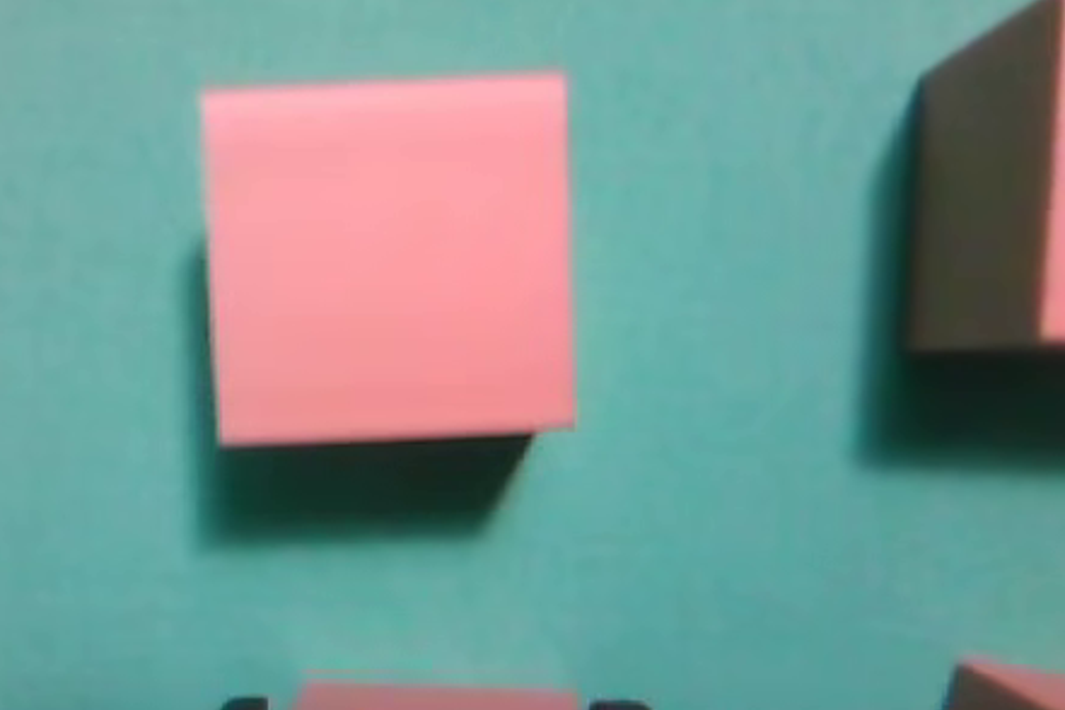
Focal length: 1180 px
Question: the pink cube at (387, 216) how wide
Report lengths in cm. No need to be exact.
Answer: 3 cm

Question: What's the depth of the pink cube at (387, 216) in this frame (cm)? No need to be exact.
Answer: 10 cm

